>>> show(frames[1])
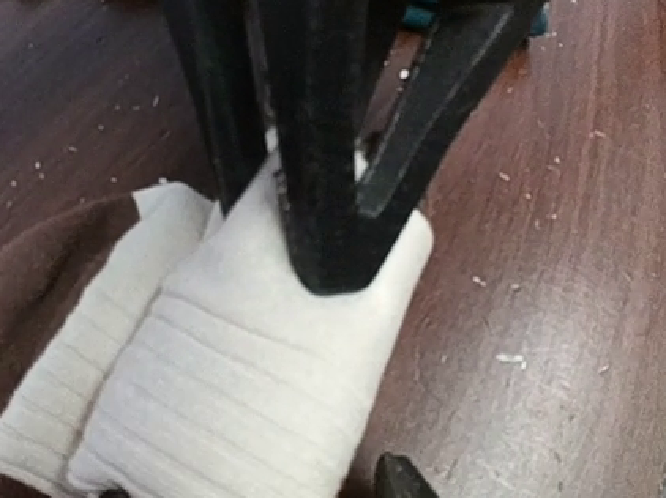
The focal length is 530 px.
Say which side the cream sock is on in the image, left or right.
Left
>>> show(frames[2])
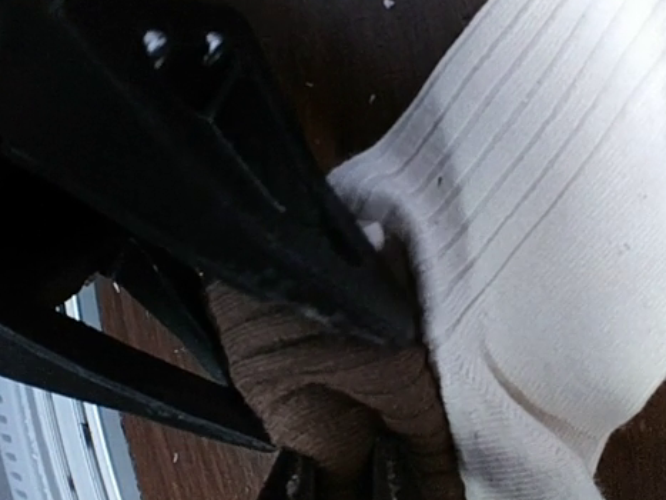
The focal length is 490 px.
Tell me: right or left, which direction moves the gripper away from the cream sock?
Left
